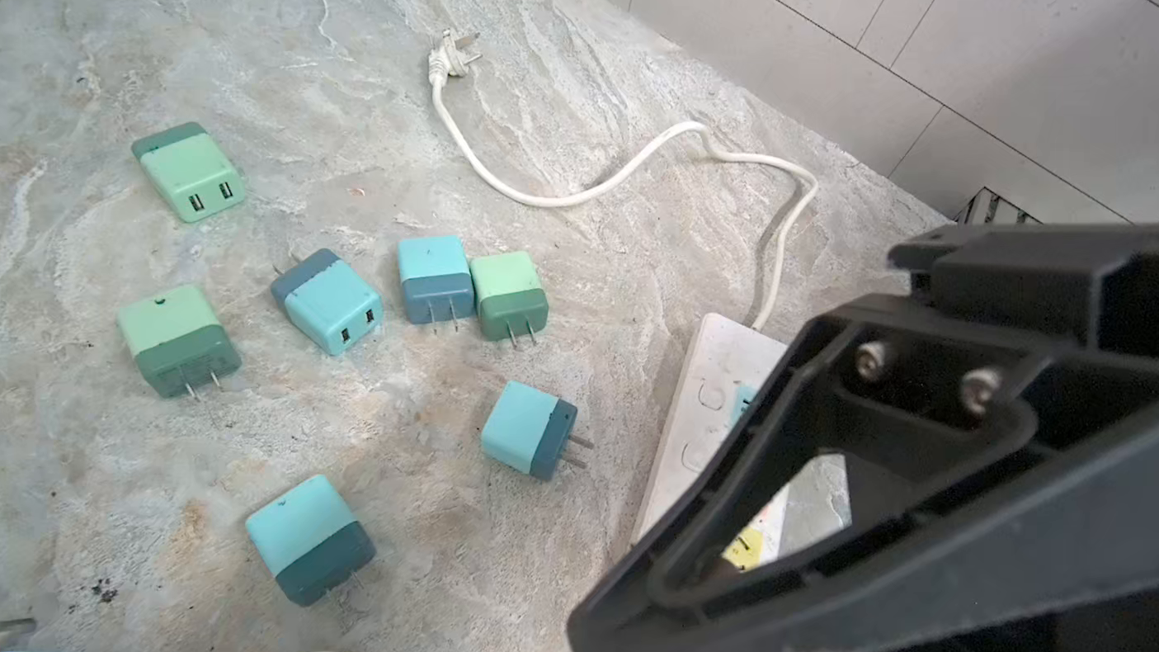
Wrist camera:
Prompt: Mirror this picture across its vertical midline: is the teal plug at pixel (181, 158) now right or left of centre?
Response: Right

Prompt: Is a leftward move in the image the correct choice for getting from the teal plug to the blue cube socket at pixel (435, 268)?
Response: No

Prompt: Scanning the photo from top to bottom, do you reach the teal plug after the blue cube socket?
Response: No

